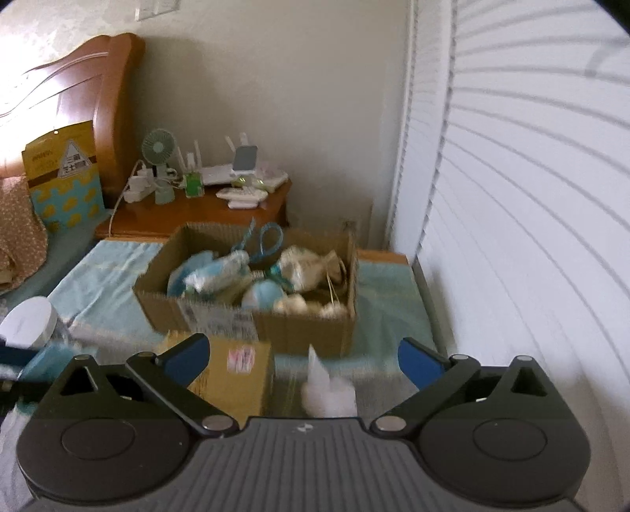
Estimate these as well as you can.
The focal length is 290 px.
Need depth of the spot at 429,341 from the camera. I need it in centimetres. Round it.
30 cm
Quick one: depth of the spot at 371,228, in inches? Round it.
39 in
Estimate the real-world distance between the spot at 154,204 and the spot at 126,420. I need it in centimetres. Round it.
84 cm
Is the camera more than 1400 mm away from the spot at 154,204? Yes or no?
no
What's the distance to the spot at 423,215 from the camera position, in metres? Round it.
0.43 m
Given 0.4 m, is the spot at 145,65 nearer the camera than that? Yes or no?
no
